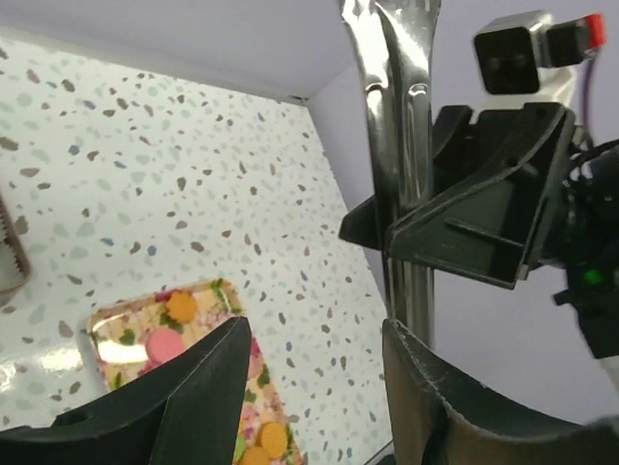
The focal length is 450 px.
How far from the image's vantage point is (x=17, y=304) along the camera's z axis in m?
0.471

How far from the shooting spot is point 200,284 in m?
0.625

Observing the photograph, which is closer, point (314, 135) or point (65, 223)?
point (65, 223)

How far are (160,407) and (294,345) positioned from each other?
64.9 cm

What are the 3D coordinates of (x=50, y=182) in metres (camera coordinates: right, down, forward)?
(-0.305, -0.058, 0.548)

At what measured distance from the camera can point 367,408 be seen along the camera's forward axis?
2.519 feet

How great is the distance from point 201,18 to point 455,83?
0.466 metres

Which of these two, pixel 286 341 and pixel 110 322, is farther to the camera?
pixel 286 341

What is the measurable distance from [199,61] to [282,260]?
37.5cm

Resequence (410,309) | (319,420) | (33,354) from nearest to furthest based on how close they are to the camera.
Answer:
(410,309)
(33,354)
(319,420)

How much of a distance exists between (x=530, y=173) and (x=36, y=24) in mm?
653

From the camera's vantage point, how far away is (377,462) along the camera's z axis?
2.389 ft

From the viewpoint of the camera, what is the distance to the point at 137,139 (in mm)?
664

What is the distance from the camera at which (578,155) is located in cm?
25.9

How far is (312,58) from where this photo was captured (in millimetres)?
921

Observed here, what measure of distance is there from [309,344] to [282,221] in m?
0.223

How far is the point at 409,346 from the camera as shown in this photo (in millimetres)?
110

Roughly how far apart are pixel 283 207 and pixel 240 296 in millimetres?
214

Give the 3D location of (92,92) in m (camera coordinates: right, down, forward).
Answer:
(-0.299, -0.193, 0.642)

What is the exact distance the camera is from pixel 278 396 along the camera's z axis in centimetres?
63.5

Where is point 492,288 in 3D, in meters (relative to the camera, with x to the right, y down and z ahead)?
(0.346, 0.105, 0.818)

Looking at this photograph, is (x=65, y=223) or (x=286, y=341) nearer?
(x=65, y=223)

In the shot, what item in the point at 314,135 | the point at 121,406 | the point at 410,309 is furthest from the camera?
the point at 314,135
